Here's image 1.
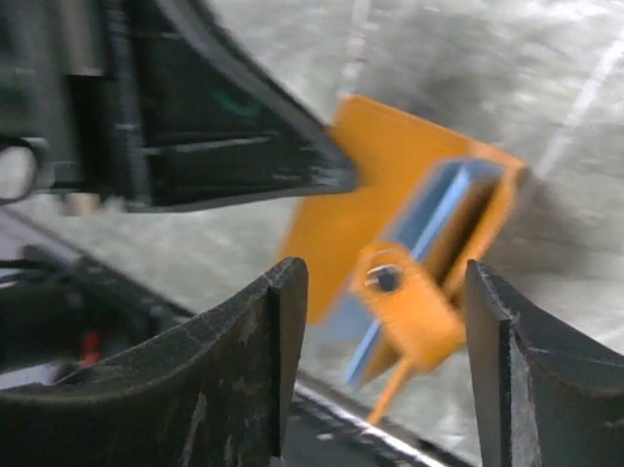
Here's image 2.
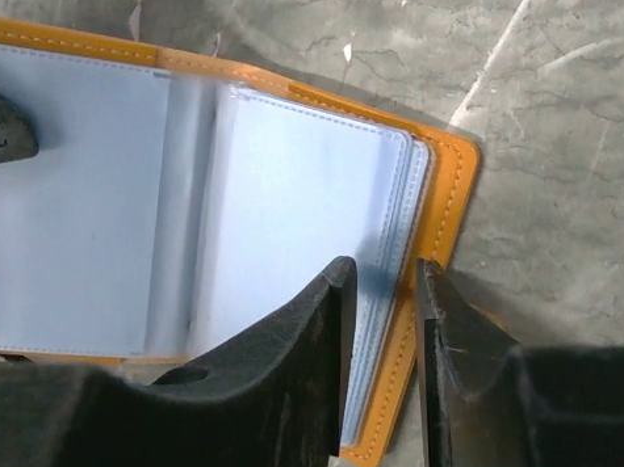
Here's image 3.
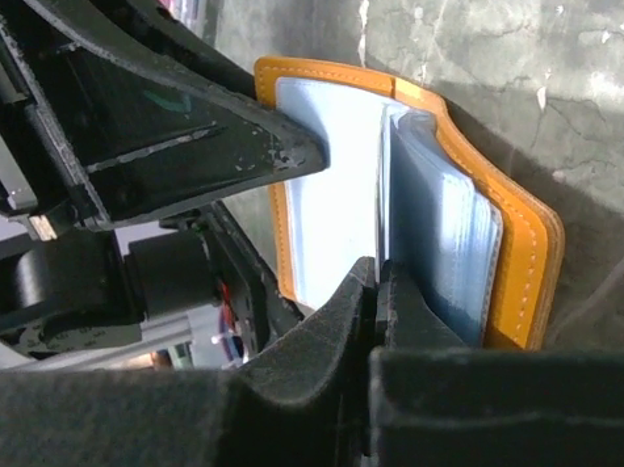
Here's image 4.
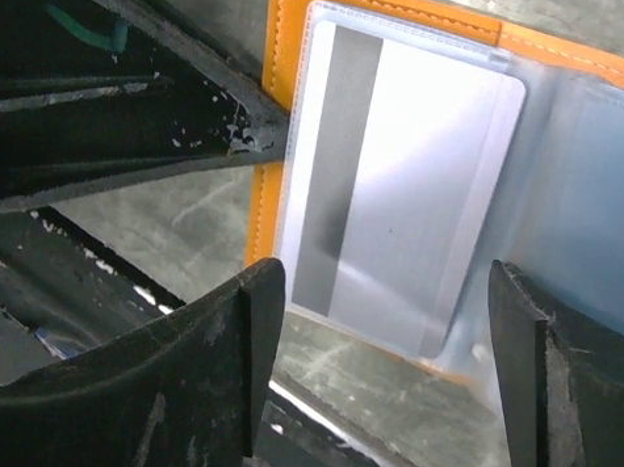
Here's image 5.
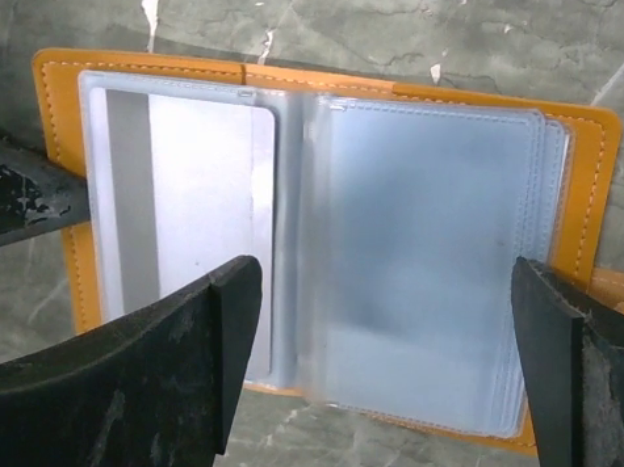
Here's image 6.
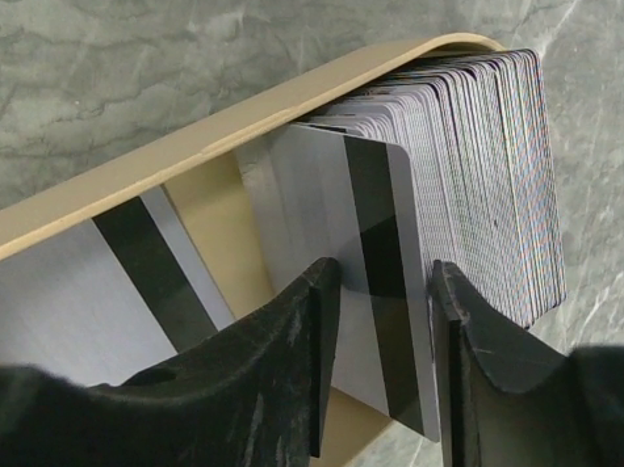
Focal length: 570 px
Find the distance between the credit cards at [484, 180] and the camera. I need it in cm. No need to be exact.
Approximately 15 centimeters.

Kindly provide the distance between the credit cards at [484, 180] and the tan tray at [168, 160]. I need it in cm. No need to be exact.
roughly 8 centimeters

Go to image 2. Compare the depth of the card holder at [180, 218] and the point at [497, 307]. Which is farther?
I think the card holder at [180, 218].

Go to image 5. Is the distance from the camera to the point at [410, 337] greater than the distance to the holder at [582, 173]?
yes

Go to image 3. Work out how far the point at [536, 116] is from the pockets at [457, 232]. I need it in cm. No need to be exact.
About 3 centimeters.

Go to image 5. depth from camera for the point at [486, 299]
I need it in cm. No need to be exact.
Roughly 15 centimeters.

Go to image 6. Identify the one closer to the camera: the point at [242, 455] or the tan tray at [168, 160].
Pretty sure it's the point at [242, 455].

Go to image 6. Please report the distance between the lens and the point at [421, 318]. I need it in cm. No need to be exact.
Maybe 14 centimeters.

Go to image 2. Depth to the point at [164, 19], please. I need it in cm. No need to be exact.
About 19 centimeters.

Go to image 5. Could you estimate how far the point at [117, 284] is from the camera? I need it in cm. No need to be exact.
Maybe 19 centimeters.

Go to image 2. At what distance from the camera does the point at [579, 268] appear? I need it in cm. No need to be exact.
About 13 centimeters from the camera.

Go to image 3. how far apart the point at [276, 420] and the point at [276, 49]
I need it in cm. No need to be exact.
Roughly 24 centimeters in a straight line.

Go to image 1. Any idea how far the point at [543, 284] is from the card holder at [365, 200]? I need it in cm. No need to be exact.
~8 centimeters

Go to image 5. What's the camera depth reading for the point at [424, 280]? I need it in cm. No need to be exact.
Roughly 16 centimeters.

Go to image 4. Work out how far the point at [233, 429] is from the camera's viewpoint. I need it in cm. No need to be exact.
I'd say 12 centimeters.

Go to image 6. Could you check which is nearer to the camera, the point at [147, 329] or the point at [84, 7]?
The point at [84, 7], I think.

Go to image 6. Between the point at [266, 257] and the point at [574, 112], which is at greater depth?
The more distant is the point at [574, 112].

